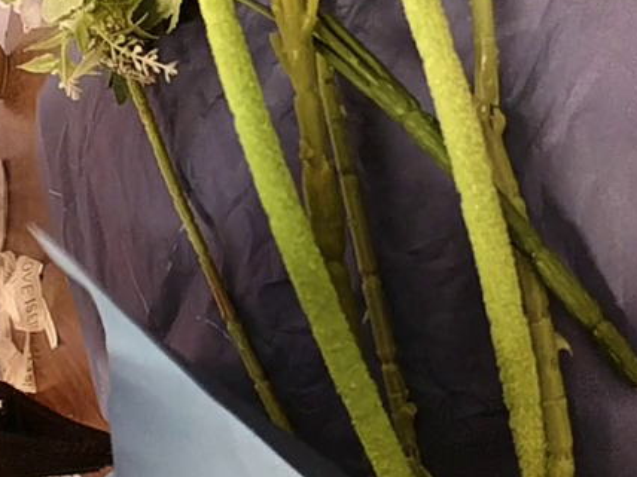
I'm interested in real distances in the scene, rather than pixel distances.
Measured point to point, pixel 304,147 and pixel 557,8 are 6.4 cm apart.
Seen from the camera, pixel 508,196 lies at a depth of 10.0 cm.
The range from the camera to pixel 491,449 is 10.9 cm.
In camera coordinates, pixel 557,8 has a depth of 9.3 cm.
